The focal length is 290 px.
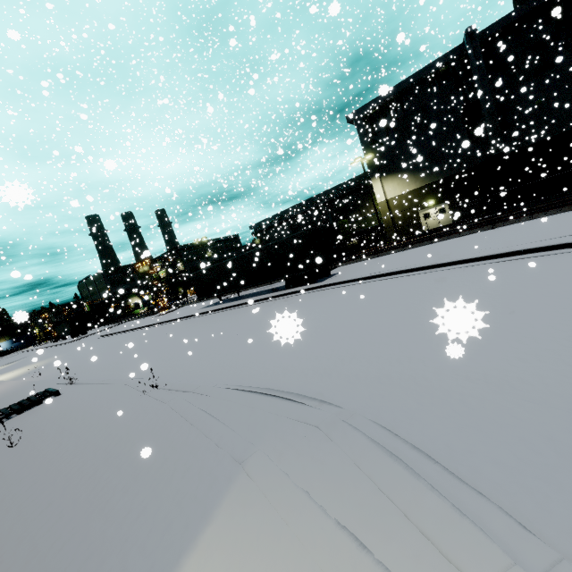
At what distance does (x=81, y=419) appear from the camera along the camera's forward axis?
305 inches

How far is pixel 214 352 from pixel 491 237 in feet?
48.2

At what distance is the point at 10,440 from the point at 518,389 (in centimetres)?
1111

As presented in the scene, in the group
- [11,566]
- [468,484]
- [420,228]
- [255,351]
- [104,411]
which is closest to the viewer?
[468,484]

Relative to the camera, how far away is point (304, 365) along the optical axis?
7.03 meters

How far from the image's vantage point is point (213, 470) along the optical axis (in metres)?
3.85

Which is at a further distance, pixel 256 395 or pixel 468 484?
pixel 256 395

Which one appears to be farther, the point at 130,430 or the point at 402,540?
the point at 130,430

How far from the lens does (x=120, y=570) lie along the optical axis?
9.30 feet

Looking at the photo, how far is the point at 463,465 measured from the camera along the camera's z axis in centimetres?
305

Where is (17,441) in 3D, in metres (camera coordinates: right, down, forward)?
(-7.30, 4.21, 7.77)

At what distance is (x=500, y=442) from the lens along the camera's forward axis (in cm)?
317

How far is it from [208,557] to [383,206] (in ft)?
119

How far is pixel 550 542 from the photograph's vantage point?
2193 mm

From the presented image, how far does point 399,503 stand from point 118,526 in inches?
129

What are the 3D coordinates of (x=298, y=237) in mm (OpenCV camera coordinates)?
(813, -3281, 19266)

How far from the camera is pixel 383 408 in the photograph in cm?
439

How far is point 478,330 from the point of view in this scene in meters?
5.88

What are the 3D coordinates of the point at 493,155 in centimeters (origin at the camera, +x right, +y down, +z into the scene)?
(1911, -1204, 2630)

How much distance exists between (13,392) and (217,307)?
13.3 metres

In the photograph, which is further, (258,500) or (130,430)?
(130,430)

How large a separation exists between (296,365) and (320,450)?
368 cm

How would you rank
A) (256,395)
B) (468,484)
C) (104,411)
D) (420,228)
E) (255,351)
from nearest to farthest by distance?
(468,484), (256,395), (104,411), (255,351), (420,228)
